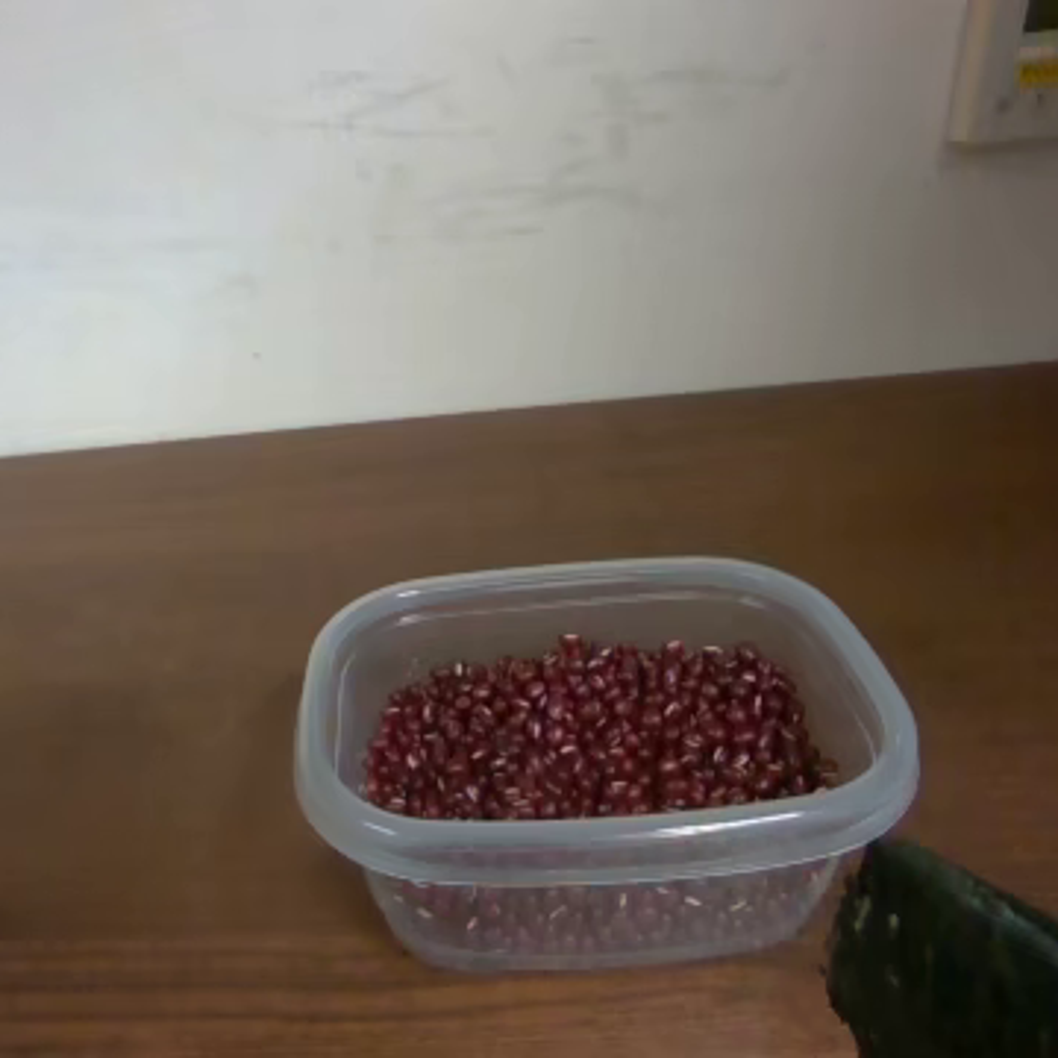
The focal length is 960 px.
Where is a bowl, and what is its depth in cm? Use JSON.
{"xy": [562, 894], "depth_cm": 23.7}
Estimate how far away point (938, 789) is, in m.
0.315
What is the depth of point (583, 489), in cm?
52.3
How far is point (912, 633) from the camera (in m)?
0.388
